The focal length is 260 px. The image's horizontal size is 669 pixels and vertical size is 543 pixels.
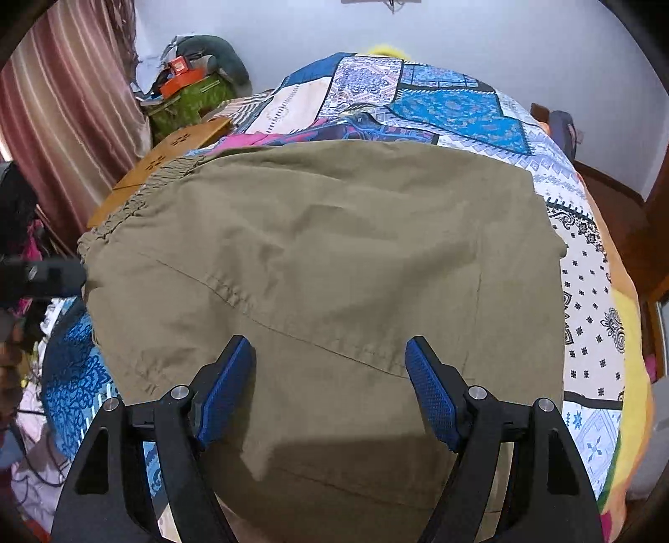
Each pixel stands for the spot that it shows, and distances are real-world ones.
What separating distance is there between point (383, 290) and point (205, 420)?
0.104m

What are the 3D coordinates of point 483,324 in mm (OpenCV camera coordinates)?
(91, 28, 128)

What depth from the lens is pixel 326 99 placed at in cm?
49.6

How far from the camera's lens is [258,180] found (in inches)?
7.75

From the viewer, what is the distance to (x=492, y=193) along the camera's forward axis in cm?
19.2

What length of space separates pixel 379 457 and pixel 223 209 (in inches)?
7.12

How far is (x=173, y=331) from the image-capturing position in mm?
120

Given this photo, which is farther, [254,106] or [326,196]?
[254,106]

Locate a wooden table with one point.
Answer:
(167, 159)

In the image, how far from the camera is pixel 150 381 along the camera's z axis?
10.1cm

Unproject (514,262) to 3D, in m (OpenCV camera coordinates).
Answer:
(0.135, -0.010, 0.150)

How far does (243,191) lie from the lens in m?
0.190

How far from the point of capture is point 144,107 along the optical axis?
3.564ft

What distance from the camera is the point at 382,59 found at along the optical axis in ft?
1.687

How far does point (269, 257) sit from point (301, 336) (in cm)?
5.3

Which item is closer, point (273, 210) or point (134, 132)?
point (273, 210)

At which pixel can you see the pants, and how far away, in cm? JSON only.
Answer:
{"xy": [326, 259], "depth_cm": 14.6}

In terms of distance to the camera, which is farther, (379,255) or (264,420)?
(379,255)

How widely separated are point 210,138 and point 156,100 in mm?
1036
